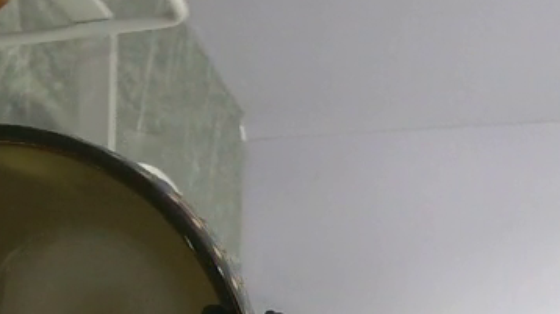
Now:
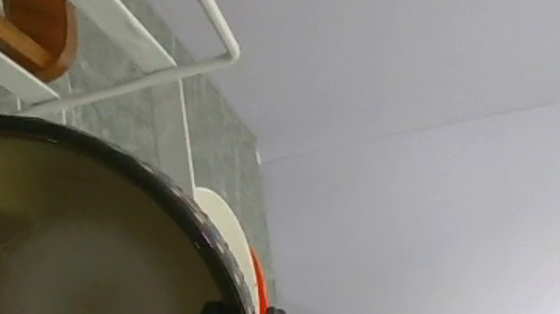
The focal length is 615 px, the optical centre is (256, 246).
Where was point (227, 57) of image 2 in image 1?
[171, 16]
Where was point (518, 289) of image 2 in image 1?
[489, 309]
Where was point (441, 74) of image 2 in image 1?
[444, 74]
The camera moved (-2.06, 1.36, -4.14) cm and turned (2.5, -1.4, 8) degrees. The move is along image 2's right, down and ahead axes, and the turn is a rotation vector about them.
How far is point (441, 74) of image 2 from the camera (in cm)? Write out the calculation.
Same point in image 1: (444, 74)
Lens distortion: small
Corrected for the turn = (444, 74) rotated by (-2.5, 1.4, -8) degrees = (434, 76)
Disparity in x = 434 - 441 = -7 px, too small to triangulate
Depth by eye ≈ 77.0 cm
